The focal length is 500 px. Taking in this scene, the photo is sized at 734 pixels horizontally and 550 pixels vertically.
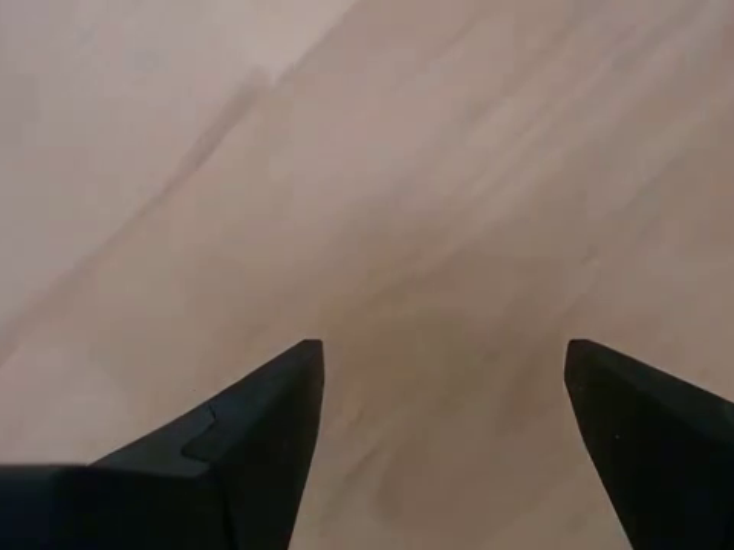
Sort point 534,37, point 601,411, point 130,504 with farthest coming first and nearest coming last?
1. point 534,37
2. point 601,411
3. point 130,504

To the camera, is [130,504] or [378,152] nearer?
[130,504]

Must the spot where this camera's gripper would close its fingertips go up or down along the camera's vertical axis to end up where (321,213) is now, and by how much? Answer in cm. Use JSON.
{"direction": "up", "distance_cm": 3.8}

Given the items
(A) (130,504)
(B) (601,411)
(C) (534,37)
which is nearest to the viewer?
(A) (130,504)

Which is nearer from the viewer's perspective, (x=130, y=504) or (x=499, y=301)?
(x=130, y=504)

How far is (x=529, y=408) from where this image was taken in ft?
0.485

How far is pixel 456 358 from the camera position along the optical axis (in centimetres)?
14.7

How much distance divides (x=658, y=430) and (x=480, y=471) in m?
0.089

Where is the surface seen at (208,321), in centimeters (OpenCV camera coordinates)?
(-4.6, 1.4, 14.7)

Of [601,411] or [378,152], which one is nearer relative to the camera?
[601,411]

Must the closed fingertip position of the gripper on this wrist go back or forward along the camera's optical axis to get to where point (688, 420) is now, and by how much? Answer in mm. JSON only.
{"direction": "back", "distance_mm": 44}

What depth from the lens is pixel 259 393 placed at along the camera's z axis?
3.11 inches

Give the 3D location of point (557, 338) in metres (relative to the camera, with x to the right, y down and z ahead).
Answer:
(0.058, 0.019, 0.146)

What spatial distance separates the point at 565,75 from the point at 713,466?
116 mm

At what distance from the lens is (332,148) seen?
14.3 centimetres

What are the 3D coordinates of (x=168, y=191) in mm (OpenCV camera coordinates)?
(-56, -24, 144)

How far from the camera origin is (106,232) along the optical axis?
145 mm

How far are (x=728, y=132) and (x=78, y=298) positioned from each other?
0.647ft

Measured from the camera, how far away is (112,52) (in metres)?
0.141

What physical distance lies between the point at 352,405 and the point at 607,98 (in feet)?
0.386

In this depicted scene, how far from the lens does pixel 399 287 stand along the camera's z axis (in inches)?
5.73

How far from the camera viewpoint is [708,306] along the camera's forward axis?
0.145m

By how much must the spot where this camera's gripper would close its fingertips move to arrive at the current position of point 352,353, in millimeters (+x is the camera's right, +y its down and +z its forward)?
(-21, 3, 39)

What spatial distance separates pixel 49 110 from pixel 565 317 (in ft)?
0.522

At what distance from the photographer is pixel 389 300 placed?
0.479 feet

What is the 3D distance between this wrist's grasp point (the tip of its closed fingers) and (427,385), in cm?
4.1

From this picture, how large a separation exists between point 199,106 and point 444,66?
0.070 meters
